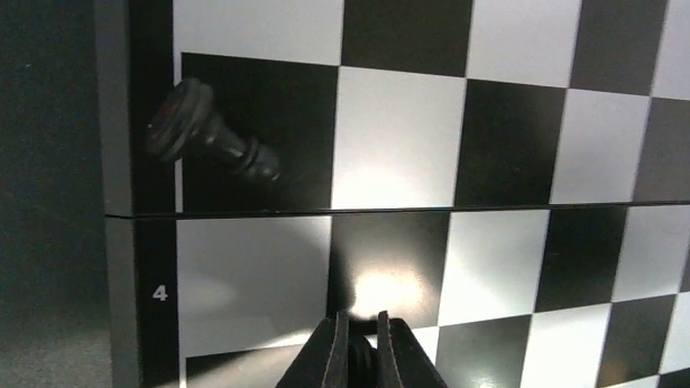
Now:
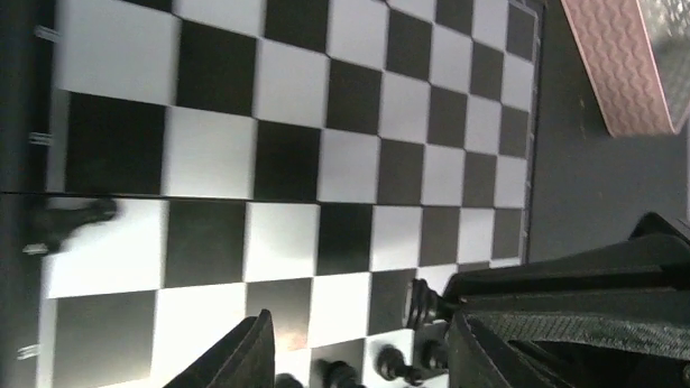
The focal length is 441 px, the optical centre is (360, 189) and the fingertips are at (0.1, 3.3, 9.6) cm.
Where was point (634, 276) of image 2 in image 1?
out of view
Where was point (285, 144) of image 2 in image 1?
[511, 117]
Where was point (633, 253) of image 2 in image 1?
out of view
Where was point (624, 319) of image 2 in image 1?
out of view
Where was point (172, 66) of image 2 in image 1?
out of view
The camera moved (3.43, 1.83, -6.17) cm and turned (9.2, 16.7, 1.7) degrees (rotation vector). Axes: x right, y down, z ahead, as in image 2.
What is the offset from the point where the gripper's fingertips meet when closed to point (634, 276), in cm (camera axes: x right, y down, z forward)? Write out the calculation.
In image 1: out of view, so can't triangulate
Depth: about 13.3 cm
Right of the camera: about 8.4 cm
Down from the camera: about 2.7 cm
From the fingertips = (right, down, depth) - fingertips = (8.4, 2.7, 13.3) - (0.1, 3.3, 9.6) = (8.3, -0.6, 3.7) cm
Would the fingertips close on that exact spot? no
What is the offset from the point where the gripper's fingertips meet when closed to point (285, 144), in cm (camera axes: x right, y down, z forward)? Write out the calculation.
In image 1: (511, 117)
Lens distortion: small
Without the rotation = (511, 117) rotated by (-9.2, -16.7, -1.7) degrees = (375, 188)
Disparity in x = 375 - 285 = 90 px
Pixels from centre = 375 - 360 = 15 px
Depth = (focal length * move right - pixels from centre * move ahead) / disparity = (441 * 3.43 - 15 * (-6.17)) / 90 = (1512.63 - (-92.55)) / 90 = 1605.18 / 90 = 17.8 cm
Right of the camera = (x - centre x) * depth / focal length = (285 - 360) * 17.8 / 441 = -3.0 cm
Down from the camera = (y - centre y) * depth / focal length = (144 - 189) * 17.8 / 441 = -1.8 cm
From the fingertips = (right, down, depth) - fingertips = (-3.0, -1.8, 17.8) - (0.1, 3.3, 9.6) = (-3.1, -5.1, 8.2) cm
Would the fingertips close on that exact spot? no
